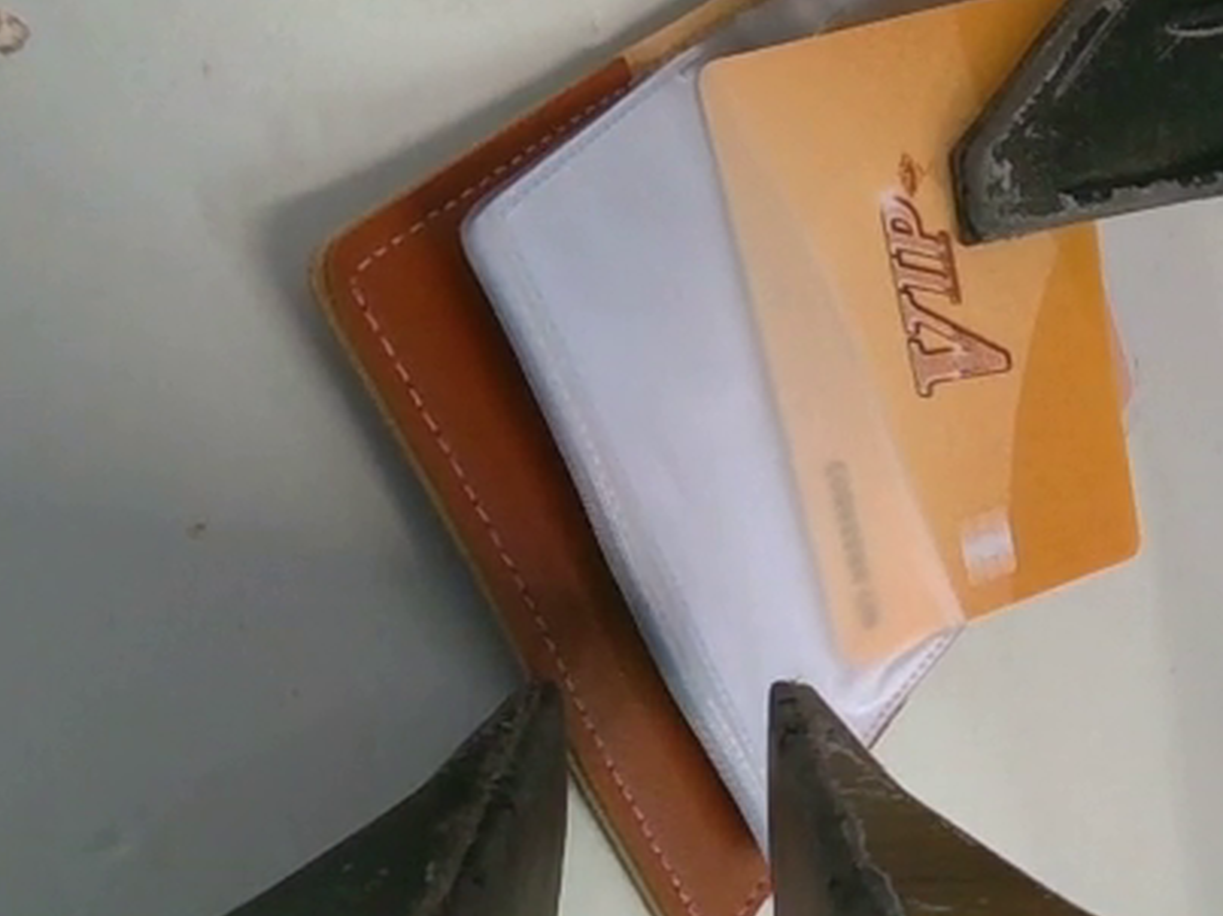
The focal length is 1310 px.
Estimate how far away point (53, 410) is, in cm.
11.5
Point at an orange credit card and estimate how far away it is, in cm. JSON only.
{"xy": [939, 341], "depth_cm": 18.6}
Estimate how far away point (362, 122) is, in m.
0.14
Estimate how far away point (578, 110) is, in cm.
15.8
